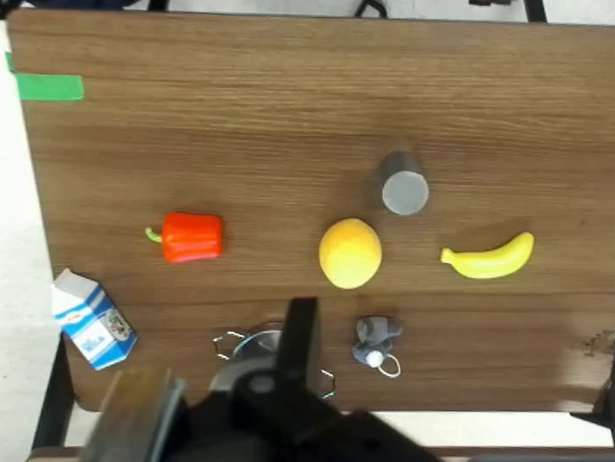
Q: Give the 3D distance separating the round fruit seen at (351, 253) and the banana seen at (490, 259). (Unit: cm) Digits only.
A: 15.4
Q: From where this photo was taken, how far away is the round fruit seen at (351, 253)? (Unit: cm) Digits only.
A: 61.9
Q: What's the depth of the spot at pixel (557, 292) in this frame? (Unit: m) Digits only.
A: 0.675
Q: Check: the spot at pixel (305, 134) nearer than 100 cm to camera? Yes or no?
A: yes
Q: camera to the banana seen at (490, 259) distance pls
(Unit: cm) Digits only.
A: 65.1
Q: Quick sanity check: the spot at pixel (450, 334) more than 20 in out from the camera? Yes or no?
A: yes
